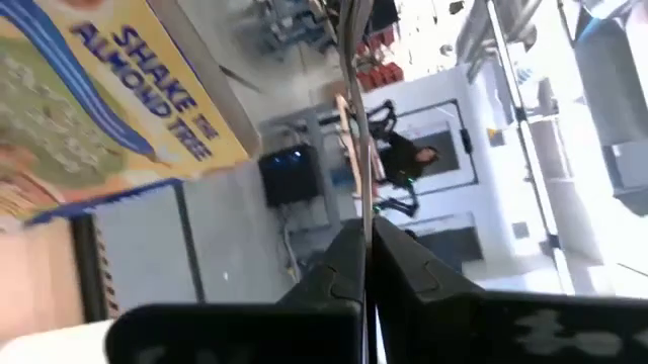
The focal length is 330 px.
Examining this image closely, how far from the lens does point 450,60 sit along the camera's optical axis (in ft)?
14.001

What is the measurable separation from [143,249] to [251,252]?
3.327 ft

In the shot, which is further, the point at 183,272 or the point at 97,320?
the point at 183,272

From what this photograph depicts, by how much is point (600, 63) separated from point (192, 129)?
12.119 feet

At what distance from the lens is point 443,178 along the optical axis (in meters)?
4.038

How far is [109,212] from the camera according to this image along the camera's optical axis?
4.772ft

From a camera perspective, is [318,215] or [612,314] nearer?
[612,314]

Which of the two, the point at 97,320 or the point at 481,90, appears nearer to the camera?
the point at 97,320

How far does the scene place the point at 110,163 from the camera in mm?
299

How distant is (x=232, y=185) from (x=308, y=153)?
713 mm

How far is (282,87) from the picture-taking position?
404.8cm

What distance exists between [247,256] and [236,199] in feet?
1.412

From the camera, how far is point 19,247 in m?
0.377

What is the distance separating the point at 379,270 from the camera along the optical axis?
7.9 cm

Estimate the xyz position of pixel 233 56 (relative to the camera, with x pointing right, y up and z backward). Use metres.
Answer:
(-0.804, 1.156, -2.992)

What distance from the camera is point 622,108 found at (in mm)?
2746

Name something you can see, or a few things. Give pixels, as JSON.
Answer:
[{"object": "thin metal shaft", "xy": [366, 182]}, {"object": "metal spoon", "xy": [361, 125]}]

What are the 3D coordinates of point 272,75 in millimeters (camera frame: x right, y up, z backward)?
(-566, 1252, -3829)
